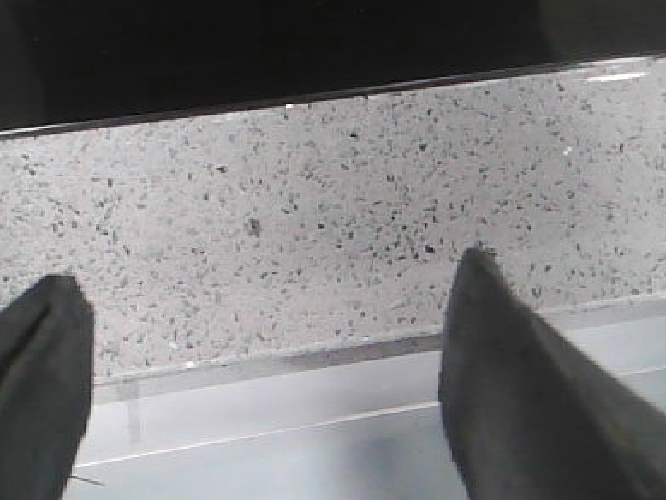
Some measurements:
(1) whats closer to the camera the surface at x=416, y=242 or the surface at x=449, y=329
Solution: the surface at x=449, y=329
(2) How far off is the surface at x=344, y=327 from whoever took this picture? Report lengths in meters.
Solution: 0.274 m
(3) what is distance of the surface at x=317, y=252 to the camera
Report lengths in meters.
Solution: 0.281 m
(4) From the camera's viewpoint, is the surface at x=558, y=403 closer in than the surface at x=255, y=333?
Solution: yes
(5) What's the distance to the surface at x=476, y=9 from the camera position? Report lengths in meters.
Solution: 0.309 m
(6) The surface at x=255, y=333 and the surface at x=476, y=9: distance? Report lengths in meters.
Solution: 0.145 m
